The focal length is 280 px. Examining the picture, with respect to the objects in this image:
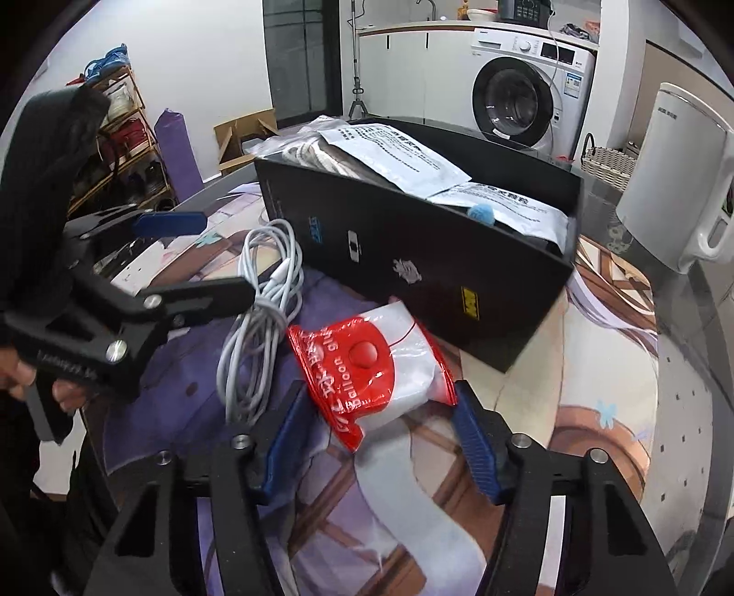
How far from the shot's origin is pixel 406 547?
0.085 meters

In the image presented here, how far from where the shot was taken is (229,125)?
1.004 metres

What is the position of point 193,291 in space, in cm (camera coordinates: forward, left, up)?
(9.4, 7.4, 1.0)

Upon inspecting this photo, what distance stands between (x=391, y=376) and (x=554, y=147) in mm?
1323

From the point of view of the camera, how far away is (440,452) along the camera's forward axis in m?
0.111

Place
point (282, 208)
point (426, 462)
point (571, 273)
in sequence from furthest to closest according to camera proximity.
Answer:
point (282, 208)
point (426, 462)
point (571, 273)

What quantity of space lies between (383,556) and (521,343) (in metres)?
0.107

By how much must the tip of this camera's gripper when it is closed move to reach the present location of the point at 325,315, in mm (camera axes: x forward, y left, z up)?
(29, 32, 38)

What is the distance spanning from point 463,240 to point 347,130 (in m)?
0.113

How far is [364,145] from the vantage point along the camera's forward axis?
0.145 m

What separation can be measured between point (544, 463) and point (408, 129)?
22.6 centimetres

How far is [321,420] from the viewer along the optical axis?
4.72 inches

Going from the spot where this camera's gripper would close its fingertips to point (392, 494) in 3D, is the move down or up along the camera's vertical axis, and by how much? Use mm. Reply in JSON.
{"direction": "down", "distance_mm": 36}

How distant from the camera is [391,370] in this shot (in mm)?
110

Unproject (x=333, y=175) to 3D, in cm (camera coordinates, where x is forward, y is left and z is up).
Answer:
(11.3, 2.1, 6.4)

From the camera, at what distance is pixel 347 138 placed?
0.146 meters

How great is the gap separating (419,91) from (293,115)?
1014mm

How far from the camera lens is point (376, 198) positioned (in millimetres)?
109

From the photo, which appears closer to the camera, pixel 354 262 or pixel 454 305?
pixel 454 305

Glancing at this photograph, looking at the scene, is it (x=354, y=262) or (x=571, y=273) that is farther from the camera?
(x=354, y=262)

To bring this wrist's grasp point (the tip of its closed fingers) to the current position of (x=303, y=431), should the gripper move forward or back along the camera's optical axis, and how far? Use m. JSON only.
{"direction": "back", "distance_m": 0.029}

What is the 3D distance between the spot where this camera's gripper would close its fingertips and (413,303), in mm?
48

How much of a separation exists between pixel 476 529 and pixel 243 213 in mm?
295

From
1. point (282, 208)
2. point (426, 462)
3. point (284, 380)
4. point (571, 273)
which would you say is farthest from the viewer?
point (282, 208)

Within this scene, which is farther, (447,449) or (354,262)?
(354,262)

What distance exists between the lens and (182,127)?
2.334 feet

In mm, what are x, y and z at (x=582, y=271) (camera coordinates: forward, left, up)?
(184, -164, 38)
